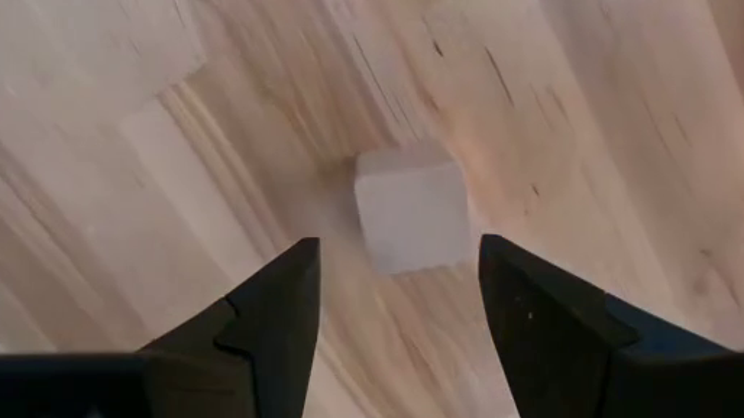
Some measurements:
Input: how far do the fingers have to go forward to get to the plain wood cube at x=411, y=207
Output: 1.9cm
